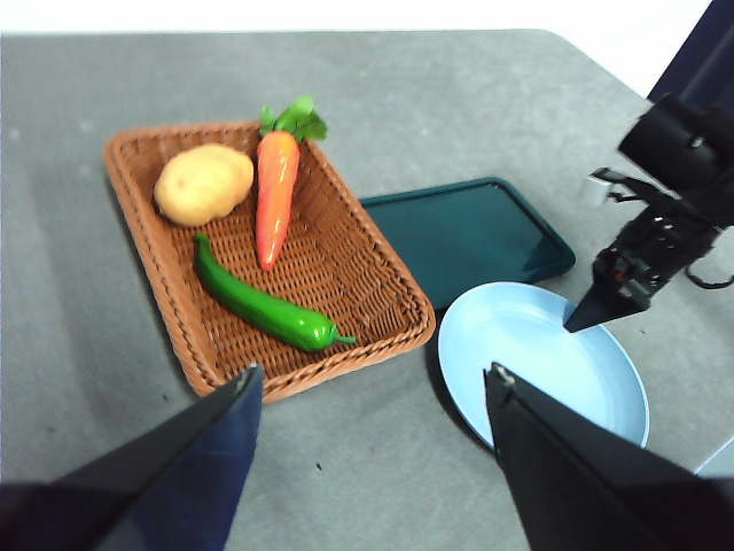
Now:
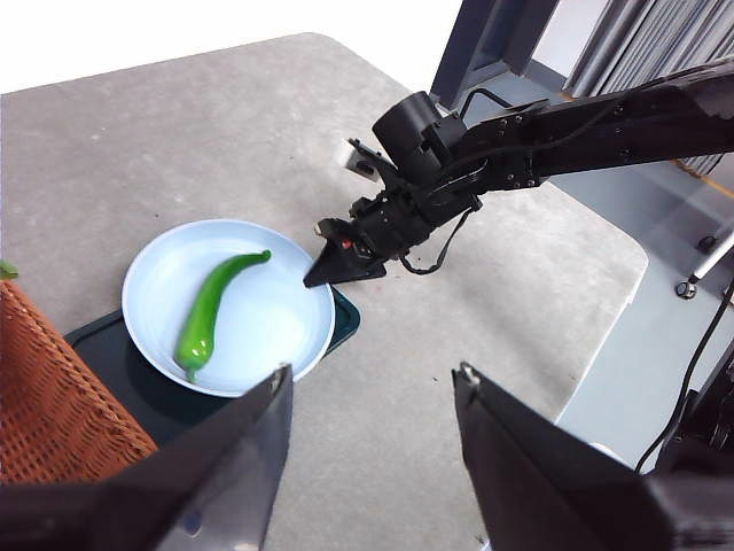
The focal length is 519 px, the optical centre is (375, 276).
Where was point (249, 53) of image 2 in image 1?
[489, 36]
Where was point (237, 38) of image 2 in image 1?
[481, 22]
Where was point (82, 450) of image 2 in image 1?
[350, 277]
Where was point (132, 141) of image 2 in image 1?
[391, 82]
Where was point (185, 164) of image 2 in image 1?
[430, 107]
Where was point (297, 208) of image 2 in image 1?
[522, 161]
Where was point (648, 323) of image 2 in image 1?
out of view
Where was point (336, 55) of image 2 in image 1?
[566, 51]
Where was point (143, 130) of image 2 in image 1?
[400, 76]
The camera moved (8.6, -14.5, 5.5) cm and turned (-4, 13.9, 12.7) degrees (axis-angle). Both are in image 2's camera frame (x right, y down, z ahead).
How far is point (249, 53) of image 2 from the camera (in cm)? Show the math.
Same point in image 1: (489, 36)
Lens distortion: small
Corrected for the turn = (489, 36) rotated by (4, -13.9, -12.7) degrees = (303, -12)
Parallax in y = -12 - 53 = -65 px
Pixels from centre = -12 - 276 = -288 px
Depth = (focal length * move down - pixels from centre * move ahead) / parallax = (519 * (-14.5) - (-288) * 5.5) / (-65) = (-7525.5 - (-1584)) / (-65) = -5941.5 / (-65) = 91.4 cm
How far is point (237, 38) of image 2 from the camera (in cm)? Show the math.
Same point in image 1: (481, 22)
Lens distortion: small
Corrected for the turn = (481, 22) rotated by (4, -13.9, -12.7) degrees = (292, -26)
Parallax in y = -26 - 38 = -64 px
Pixels from centre = -26 - 276 = -302 px
Depth = (focal length * move down - pixels from centre * move ahead) / parallax = (519 * (-14.5) - (-302) * 5.5) / (-64) = (-7525.5 - (-1661)) / (-64) = -5864.5 / (-64) = 91.6 cm
